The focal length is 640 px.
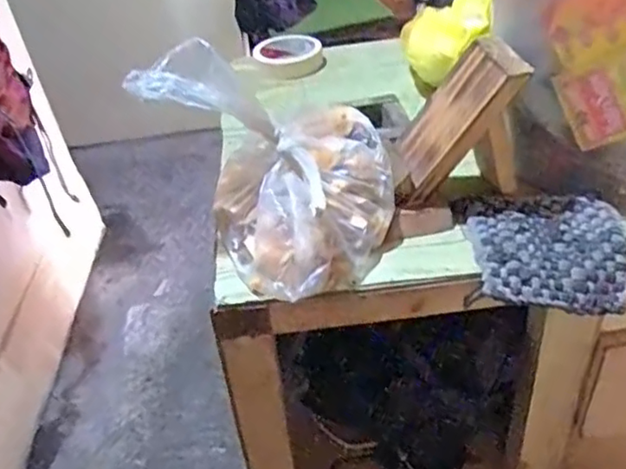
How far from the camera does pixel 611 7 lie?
48.3 centimetres

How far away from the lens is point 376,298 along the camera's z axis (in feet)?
1.777

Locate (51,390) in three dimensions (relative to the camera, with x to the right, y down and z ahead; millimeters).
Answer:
(-749, 448, 1826)

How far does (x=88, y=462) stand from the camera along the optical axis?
1588 mm

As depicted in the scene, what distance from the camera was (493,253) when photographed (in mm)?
538

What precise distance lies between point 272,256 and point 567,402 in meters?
0.340

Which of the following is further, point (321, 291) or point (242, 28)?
point (242, 28)

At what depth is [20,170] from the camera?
1.519 meters

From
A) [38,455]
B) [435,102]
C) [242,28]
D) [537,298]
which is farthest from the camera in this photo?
[242,28]

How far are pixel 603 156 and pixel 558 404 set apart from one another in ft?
0.810

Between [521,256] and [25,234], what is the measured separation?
1.506m

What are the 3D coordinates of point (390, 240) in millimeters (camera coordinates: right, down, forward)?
(69, 5, 569)

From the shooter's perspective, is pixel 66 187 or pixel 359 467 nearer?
pixel 359 467

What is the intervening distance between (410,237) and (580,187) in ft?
0.545

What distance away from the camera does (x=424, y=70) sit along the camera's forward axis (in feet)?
2.441

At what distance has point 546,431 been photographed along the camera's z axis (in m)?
0.661

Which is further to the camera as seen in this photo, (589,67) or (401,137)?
(401,137)

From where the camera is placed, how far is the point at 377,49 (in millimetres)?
975

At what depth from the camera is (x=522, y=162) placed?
606 mm

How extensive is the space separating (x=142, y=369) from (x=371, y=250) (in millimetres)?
1458

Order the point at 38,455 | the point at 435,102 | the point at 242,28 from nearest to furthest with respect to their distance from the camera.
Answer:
the point at 435,102 → the point at 38,455 → the point at 242,28

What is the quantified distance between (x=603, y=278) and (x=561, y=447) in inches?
9.97

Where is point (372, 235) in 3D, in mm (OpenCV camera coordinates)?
(52, 1, 558)
